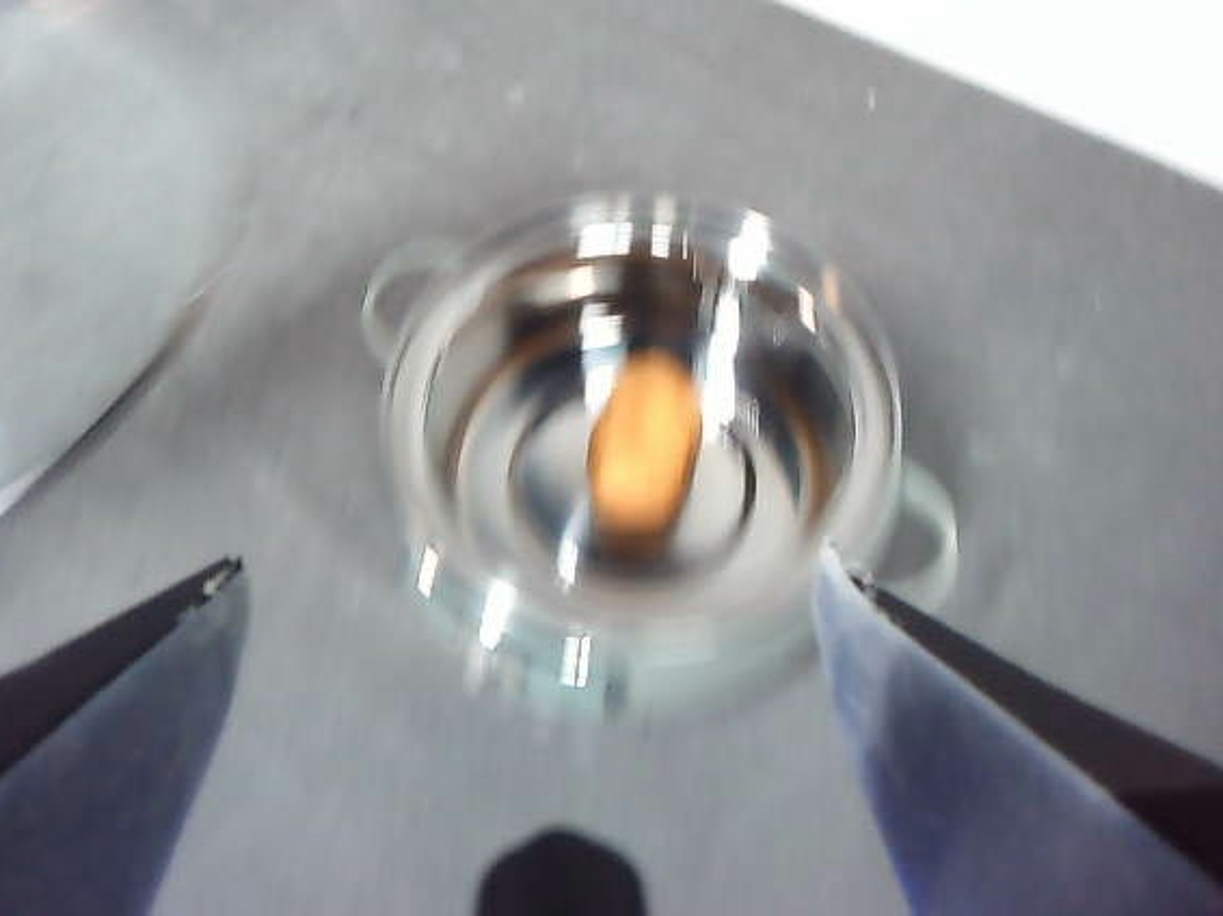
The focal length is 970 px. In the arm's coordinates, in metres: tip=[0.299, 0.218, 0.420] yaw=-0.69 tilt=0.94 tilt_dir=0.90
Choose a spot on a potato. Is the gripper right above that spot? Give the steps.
Potato: at (642, 448)
Going straight down, the gripper lands at: (560, 891)
Gap right in the image ≈ 0.041 m
Gap up in the image ≈ 0.186 m
Image right, in the arm's axes = (cos(yaw), sin(yaw)) = (cos(-0.69), sin(-0.69)) = (0.771, -0.637)
Image up, in the arm's axes = (-sin(yaw), cos(yaw)) = (0.637, 0.771)
Move = gap right * image right + gap up * image up = 0.041 * (0.771, -0.637) + 0.186 * (0.637, 0.771) = (0.150, 0.117) m
New position = tip + move = (0.299, 0.218) + (0.150, 0.117) = (0.449, 0.335) m
Length of the move = sqrt(0.150^2 + 0.117^2) = 0.190 m
Lined up (within 0.02 m)? 0.190 >= 0.02, so no
